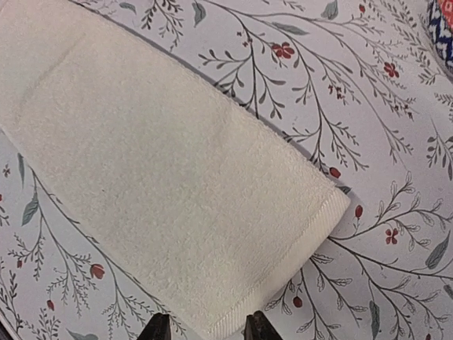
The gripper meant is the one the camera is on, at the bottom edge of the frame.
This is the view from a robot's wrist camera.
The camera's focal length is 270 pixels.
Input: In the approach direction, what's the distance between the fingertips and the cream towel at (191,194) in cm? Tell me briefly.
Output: Roughly 8.8cm.
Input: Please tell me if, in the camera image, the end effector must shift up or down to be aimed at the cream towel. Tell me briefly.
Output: Needs to go up.
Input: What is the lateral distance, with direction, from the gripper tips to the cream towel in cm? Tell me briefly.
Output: For the cream towel: 0.9cm left.
